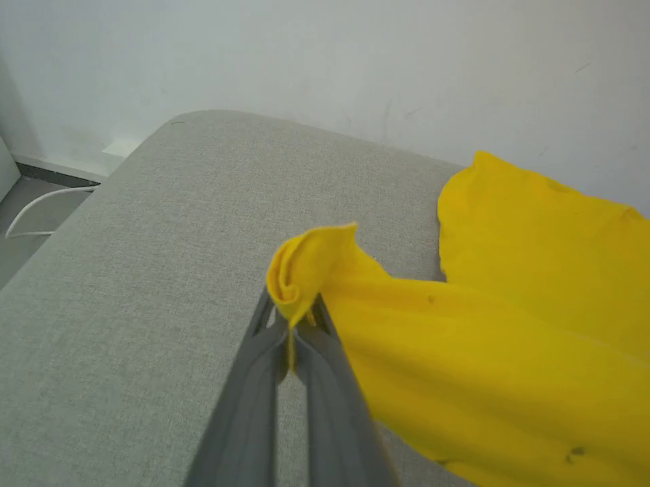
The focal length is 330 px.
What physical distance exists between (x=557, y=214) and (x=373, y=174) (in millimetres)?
193

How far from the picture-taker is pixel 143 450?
0.175 m

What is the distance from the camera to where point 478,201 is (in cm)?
34.8

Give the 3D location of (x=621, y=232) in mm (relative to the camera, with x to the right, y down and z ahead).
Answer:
(302, -11, 350)

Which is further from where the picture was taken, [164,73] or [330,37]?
[164,73]

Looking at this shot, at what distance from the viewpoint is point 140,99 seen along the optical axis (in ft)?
1.940

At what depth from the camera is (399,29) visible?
0.463 metres

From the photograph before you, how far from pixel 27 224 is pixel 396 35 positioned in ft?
2.781

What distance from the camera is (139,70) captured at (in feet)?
1.810

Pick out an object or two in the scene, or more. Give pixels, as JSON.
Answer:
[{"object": "garment", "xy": [548, 325]}]

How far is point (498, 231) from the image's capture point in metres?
0.319

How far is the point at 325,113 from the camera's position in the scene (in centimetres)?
57.0

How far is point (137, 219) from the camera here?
0.280m

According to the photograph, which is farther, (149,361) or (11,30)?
(11,30)

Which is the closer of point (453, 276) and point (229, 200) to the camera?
point (453, 276)

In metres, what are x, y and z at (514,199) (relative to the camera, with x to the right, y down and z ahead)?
(0.197, -0.046, 0.360)

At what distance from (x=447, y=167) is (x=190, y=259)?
1.112ft

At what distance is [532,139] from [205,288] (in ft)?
1.856
